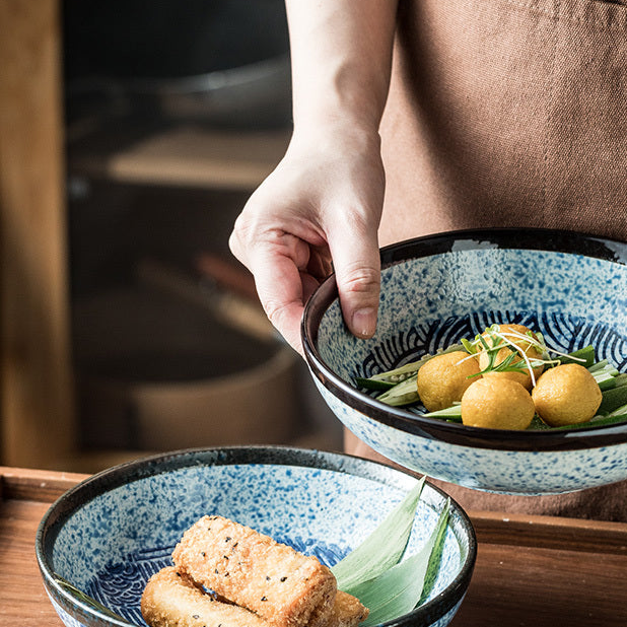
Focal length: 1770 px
* **camera-nearest of the breaded fried stick located at (256, 573) and the ceramic bowl located at (567, 318):** The breaded fried stick
* **the bowl rim located at (502, 434) z distance from camera:** 30.3 inches
* **the bowl rim located at (502, 434) → the breaded fried stick located at (256, 573) length:** 5.7 inches
* **the surface at (510, 567) range from camera:** 36.0 inches
* **the fried dough ball located at (497, 404) to the ceramic bowl located at (567, 318) straight line:** 5.8 inches
* **distance camera to the fried dough ball located at (497, 404):** 33.1 inches
